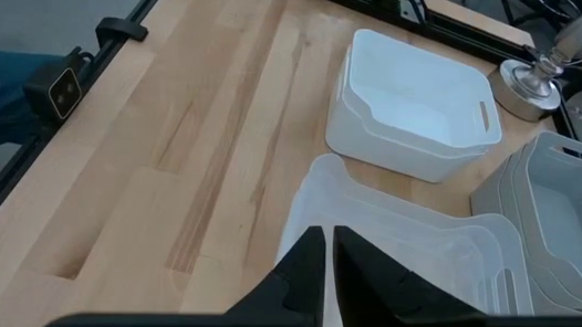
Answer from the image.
The camera's distance to point column 155, row 202 comes out to 0.366 m.
From the viewpoint of this photo, point column 220, row 241 is 0.360 m away.
Depth-wise, of point column 429, row 0 and point column 470, row 159, the nearer is point column 470, row 159.
